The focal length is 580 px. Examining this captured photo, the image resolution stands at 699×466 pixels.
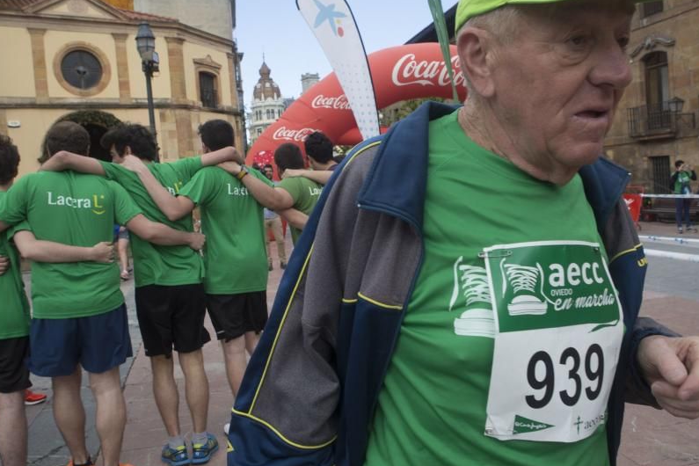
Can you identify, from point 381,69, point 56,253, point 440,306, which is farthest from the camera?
point 381,69

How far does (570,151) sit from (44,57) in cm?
2565

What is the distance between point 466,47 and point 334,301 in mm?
613

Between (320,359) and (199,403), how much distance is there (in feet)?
8.95

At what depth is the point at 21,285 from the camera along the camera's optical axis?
3.28 meters

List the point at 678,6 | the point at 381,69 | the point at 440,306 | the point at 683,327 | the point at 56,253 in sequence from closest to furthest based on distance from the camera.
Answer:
the point at 440,306
the point at 56,253
the point at 683,327
the point at 381,69
the point at 678,6

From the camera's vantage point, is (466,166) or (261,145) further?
(261,145)

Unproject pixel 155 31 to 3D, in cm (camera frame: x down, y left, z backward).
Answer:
(-822, 790, -2365)

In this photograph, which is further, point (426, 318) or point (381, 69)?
point (381, 69)

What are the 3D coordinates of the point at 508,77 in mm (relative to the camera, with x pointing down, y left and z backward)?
(-318, -326, -1176)

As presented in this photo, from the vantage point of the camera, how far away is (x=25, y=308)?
10.6 ft

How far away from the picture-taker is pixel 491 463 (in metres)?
1.16

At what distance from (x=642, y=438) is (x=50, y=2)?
25.4 meters

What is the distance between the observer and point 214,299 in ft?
12.4

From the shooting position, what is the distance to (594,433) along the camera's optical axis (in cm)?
128

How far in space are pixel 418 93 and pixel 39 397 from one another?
759 cm

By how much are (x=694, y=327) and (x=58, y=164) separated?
18.1ft

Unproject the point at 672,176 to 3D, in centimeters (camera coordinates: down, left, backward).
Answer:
(-166, -943, -1674)

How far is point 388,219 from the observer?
1.20m

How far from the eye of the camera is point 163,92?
24.0 metres

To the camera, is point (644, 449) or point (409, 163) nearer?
point (409, 163)

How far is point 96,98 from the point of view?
76.7 ft

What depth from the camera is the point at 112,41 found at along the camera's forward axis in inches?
924
